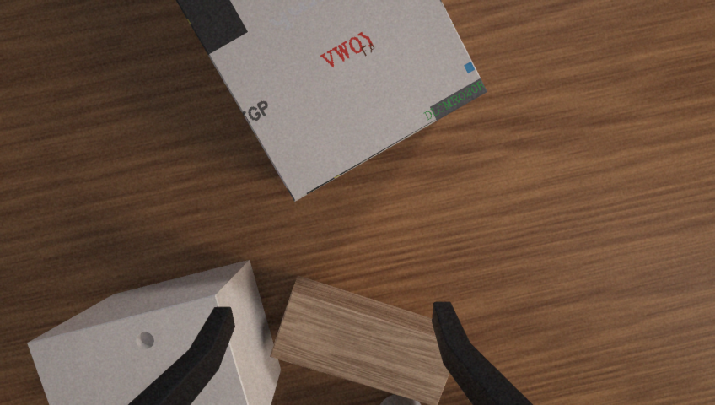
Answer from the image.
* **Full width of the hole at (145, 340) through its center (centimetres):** 0.8
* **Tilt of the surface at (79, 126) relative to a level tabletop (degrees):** 0
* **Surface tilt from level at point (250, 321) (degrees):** 90
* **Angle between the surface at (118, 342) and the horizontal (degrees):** 0
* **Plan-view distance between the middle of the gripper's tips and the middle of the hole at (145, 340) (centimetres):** 9.1
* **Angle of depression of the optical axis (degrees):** 84
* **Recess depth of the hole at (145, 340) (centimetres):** 0.4
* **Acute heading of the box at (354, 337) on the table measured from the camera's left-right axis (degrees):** 19
